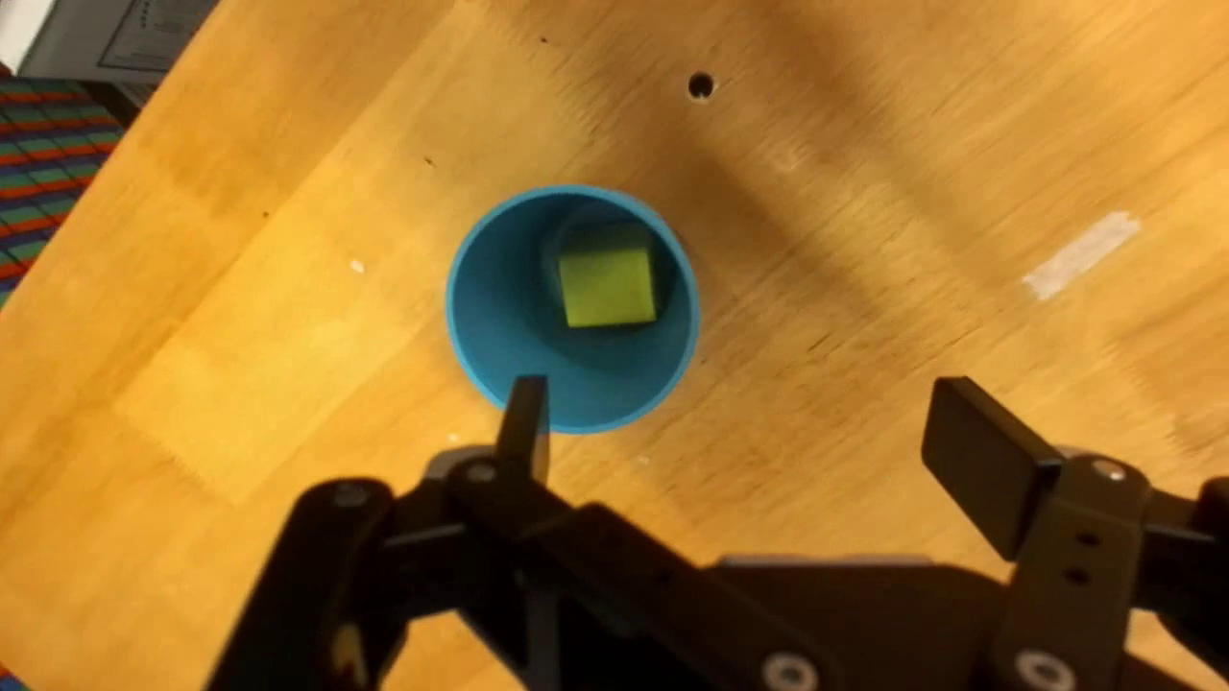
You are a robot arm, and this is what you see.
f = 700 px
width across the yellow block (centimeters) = 3.5
